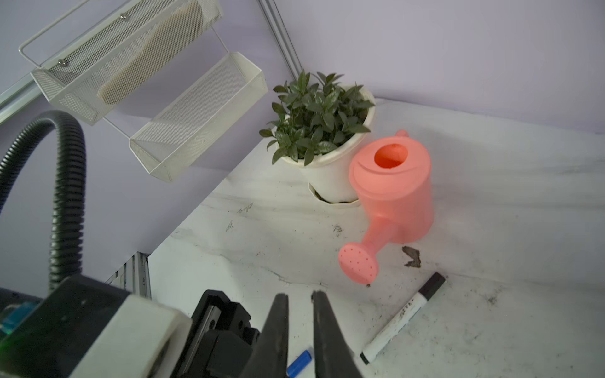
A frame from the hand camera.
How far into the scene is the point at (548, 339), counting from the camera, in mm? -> Maybe 208mm.
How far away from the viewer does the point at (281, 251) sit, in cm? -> Roughly 40.9cm from the viewpoint.
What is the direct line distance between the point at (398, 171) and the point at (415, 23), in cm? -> Around 27.5cm.
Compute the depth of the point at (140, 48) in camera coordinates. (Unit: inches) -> Maybe 14.4in.
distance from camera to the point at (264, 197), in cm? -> About 52.0cm from the camera.
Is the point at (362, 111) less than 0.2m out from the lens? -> No
